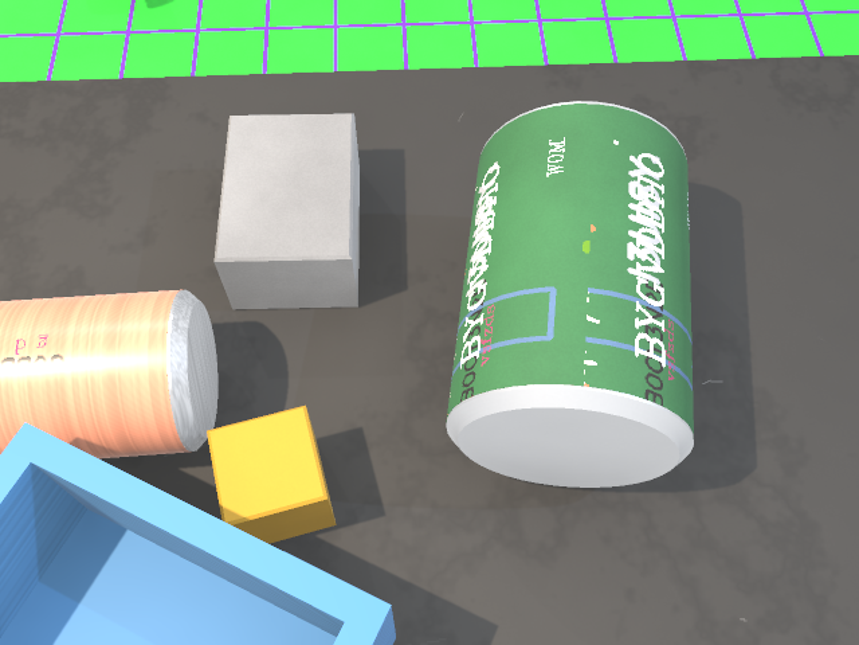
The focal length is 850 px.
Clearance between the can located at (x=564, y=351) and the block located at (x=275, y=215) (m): 0.039 meters
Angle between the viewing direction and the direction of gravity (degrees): 28°
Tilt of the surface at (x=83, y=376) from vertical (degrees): 65°
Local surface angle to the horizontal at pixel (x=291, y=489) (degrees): 0°
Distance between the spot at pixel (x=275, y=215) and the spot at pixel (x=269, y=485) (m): 0.097 meters
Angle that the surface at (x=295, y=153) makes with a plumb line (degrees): 90°
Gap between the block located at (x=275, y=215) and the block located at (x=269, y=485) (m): 0.052 meters
